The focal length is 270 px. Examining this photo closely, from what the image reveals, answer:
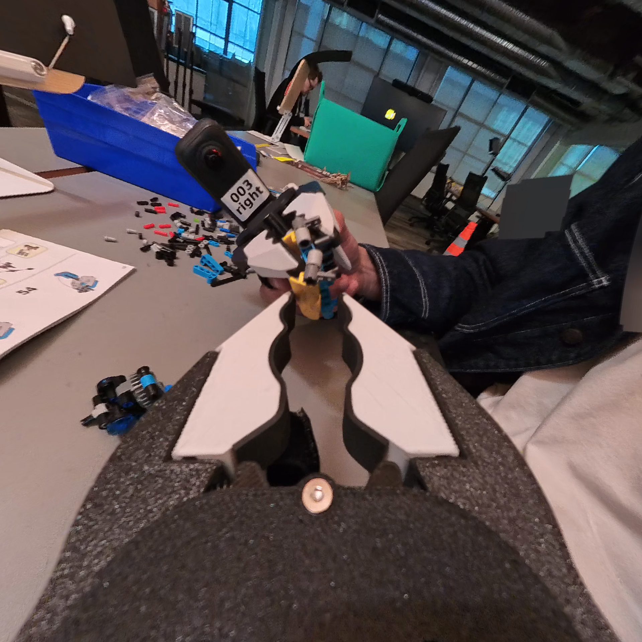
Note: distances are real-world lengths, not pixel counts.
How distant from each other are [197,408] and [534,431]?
0.367 meters

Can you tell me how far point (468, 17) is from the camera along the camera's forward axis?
3.842 metres

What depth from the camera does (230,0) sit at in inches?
181.98

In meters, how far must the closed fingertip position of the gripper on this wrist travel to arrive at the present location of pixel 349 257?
0.154

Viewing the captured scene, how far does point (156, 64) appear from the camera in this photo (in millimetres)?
1227

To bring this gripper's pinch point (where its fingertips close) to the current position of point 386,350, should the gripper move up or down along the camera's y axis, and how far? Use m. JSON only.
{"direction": "down", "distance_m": 0.025}

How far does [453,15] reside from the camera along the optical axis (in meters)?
3.834

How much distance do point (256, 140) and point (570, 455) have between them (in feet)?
5.105

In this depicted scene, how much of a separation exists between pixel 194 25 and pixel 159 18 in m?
2.559

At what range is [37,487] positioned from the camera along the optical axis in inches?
5.68

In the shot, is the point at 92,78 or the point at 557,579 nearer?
the point at 557,579

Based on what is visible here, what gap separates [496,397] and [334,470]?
11.67 inches

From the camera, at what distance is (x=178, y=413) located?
0.235 feet

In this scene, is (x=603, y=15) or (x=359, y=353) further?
(x=603, y=15)

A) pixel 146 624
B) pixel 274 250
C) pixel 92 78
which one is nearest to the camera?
pixel 146 624

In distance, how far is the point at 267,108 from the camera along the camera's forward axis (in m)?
2.534

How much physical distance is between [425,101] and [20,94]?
5.487 metres

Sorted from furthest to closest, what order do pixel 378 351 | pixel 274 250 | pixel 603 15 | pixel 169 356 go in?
pixel 603 15 > pixel 169 356 > pixel 274 250 > pixel 378 351

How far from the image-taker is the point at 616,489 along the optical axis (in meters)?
0.235

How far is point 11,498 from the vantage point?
0.452 feet

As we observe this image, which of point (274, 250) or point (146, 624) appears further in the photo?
point (274, 250)

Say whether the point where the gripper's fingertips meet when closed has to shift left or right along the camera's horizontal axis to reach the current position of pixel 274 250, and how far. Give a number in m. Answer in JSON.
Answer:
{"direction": "left", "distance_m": 0.028}

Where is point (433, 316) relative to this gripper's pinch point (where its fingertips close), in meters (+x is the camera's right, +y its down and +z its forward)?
(0.155, 0.008, 0.218)

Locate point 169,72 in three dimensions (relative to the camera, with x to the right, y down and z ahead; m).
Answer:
(-1.807, -2.963, 3.210)

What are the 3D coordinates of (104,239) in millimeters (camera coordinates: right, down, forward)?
(-260, -98, 324)

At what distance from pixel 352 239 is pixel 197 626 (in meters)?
0.290

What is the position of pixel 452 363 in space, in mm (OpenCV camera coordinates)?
(192, 62, 392)
